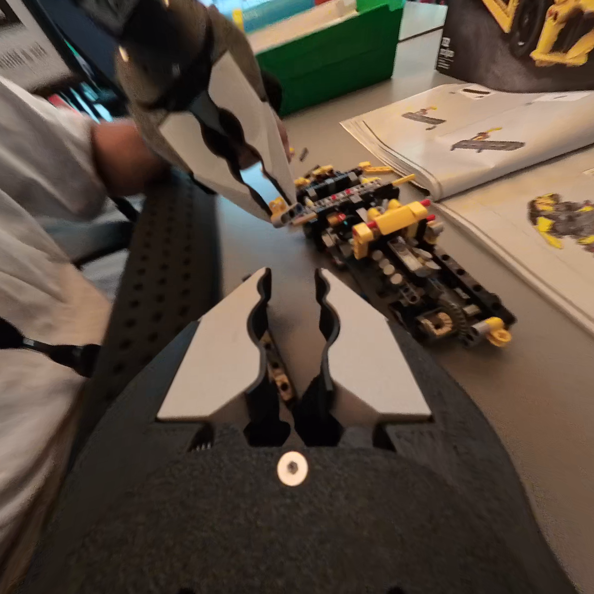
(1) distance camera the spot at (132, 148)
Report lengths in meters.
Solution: I'd estimate 0.330 m.
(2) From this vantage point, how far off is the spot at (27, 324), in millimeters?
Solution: Close to 218 mm.
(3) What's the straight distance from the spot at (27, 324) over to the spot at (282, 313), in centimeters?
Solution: Close to 22.3 cm.
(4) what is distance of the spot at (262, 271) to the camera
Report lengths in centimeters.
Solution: Roughly 12.8 cm from the viewpoint.
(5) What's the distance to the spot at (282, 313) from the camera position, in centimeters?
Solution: Maybe 22.2 cm.
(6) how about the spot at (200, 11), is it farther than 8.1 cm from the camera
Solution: Yes
